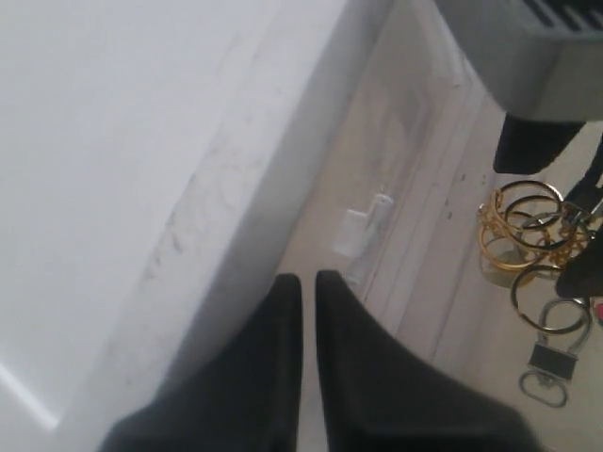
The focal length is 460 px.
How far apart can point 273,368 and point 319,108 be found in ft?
0.190

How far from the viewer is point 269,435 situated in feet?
0.162

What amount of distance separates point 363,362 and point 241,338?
0.076 feet

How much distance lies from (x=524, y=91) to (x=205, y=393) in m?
0.063

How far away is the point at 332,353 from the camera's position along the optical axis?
7.5 centimetres

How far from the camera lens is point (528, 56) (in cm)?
6.6

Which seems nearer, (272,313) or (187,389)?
(187,389)

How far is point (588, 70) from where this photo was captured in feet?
0.211

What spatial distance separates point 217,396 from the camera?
0.062 m

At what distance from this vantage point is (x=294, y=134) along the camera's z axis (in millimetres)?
101

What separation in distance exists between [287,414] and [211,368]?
0.065 feet

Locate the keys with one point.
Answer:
[532, 240]

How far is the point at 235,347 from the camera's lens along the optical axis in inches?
3.12

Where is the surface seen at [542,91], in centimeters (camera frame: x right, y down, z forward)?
(3.5, -1.6, 6.7)

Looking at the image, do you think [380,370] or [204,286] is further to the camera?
[204,286]

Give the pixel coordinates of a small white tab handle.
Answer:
(363, 231)

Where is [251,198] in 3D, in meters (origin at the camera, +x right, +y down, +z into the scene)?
(-0.010, -0.001, 0.095)

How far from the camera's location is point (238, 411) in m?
0.057
